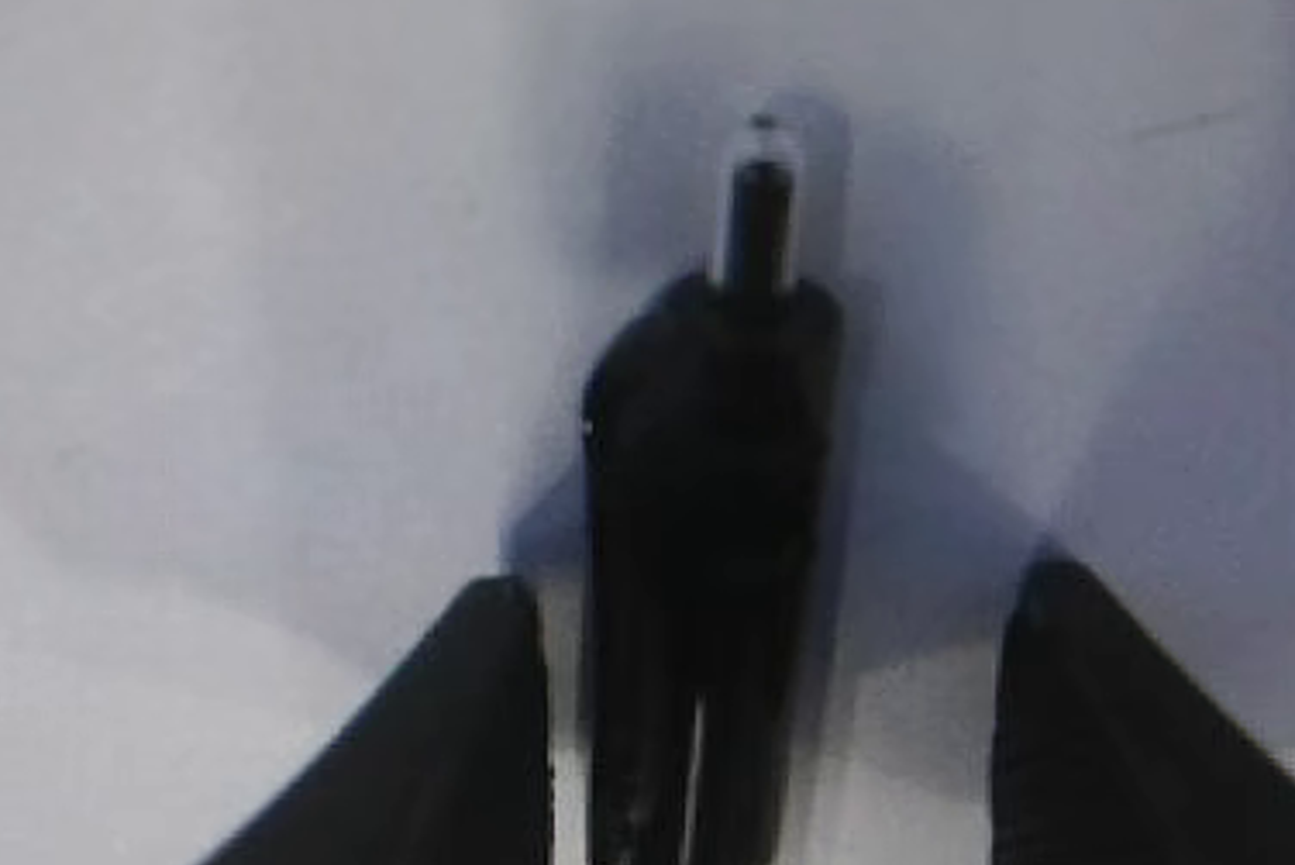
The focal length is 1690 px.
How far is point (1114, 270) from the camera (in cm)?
10.6
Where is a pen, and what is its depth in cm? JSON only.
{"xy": [707, 411], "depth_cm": 10.1}
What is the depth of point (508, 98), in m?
0.105
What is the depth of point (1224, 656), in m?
0.117
